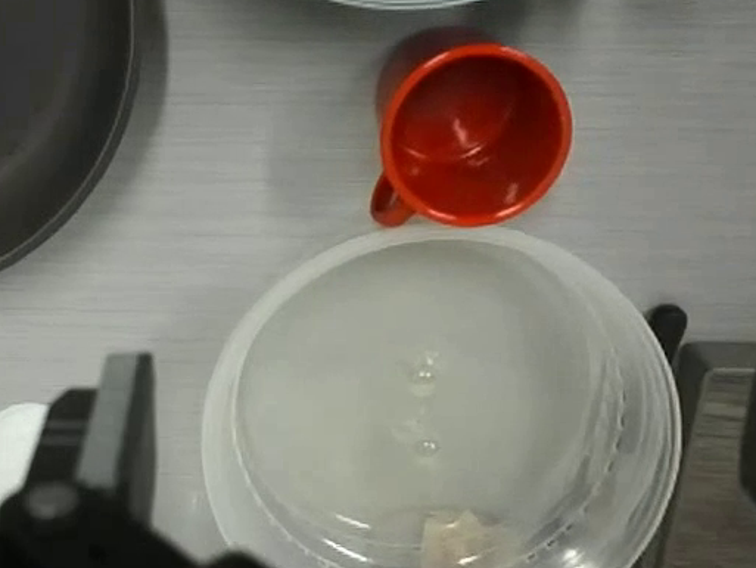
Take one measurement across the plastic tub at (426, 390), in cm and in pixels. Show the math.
Physical size ~ 27.5 cm
Edge pixels: (201, 432), (680, 436)
Size in pixels = sqrt((680 - 201)**2 + (436 - 432)**2) = 479 px
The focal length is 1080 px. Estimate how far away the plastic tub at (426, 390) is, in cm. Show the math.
Depth = focal length * physical size / size in pixels = 1080 * 27.5 / 479 = 62.0 cm
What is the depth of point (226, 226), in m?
0.63
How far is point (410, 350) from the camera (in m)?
0.64
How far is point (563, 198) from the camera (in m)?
0.62
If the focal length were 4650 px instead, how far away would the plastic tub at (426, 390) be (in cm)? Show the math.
Depth = focal length * physical size / size in pixels = 4650 * 27.5 / 479 = 267.0 cm
